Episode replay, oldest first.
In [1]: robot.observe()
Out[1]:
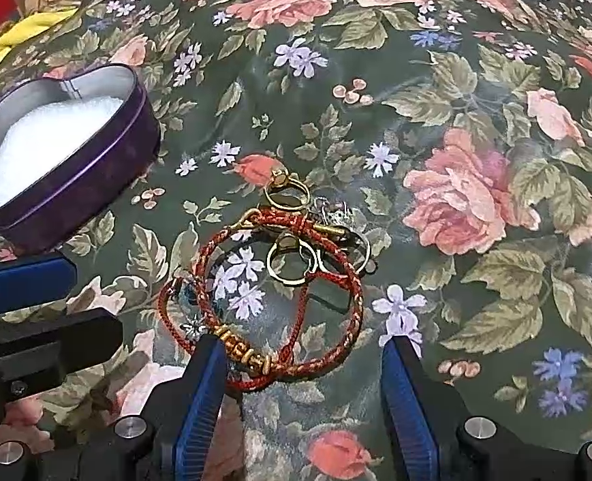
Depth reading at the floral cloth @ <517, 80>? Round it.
7 in
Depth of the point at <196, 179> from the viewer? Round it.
7 in
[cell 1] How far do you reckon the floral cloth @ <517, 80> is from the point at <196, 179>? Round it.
6 in
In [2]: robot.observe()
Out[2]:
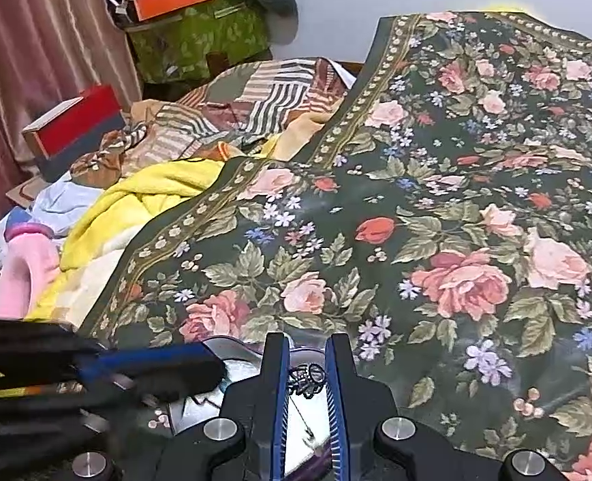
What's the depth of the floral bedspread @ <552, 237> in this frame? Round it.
11 in
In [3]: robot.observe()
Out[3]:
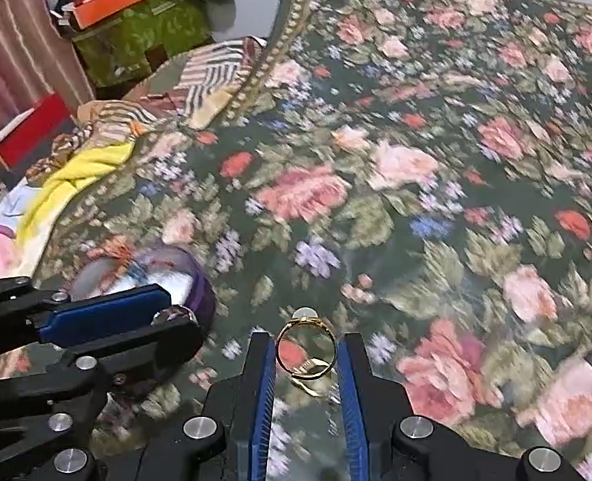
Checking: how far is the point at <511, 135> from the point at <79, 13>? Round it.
62 in
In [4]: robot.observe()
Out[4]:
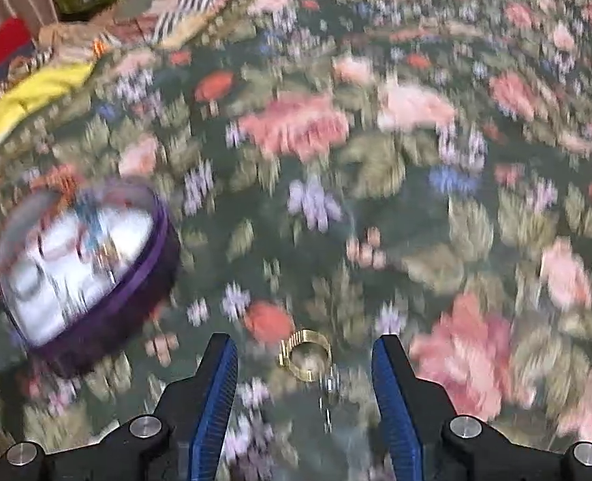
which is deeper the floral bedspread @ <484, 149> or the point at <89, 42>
the point at <89, 42>
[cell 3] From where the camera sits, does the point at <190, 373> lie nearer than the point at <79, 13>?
yes
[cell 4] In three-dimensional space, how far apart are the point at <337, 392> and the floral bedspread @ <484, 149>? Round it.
6 in
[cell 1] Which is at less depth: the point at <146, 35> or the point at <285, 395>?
the point at <285, 395>
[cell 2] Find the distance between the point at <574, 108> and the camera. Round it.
20 in
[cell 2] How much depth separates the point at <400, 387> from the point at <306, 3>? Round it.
52 in
